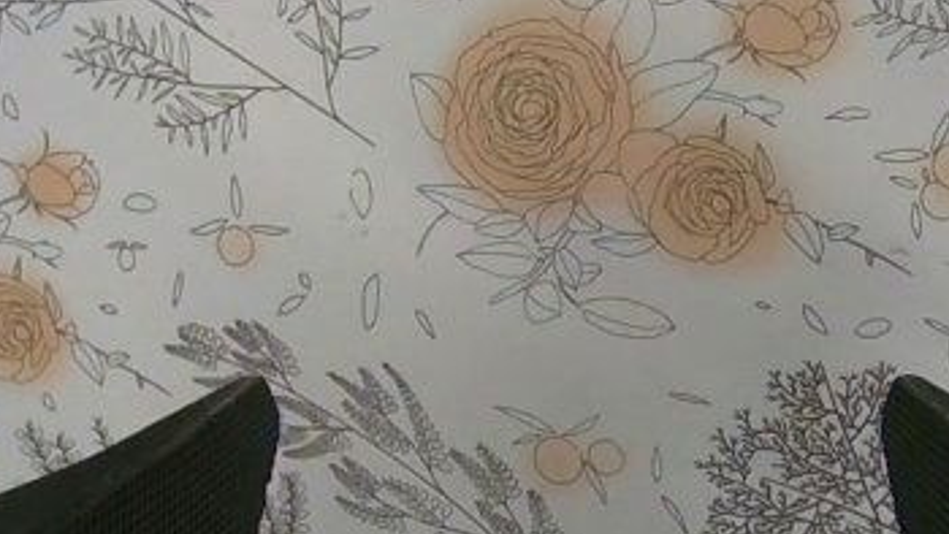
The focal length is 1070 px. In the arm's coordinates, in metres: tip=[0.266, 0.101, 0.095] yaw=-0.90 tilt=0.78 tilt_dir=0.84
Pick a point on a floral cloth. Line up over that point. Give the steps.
Floral cloth: at (587, 117)
Where the gripper would land: (646, 311)
Offset right in the image ≈ -0.013 m
Offset up in the image ≈ 0.041 m
Image right, in the arm's axes = (cos(yaw), sin(yaw)) = (cos(-0.90), sin(-0.90)) = (0.622, -0.783)
Image up, in the arm's axes = (-sin(yaw), cos(yaw)) = (0.783, 0.622)
Move = offset right · image right + offset up · image up = -0.013 · (0.622, -0.783) + 0.041 · (0.783, 0.622) = (0.024, 0.036) m
New position = tip + move = (0.266, 0.101) + (0.024, 0.036) = (0.290, 0.137) m
Length of the move = √(0.024² + 0.036²) = 0.043 m
Lined up before moving (within 0.02 m)? 0.043 ≥ 0.02, so no
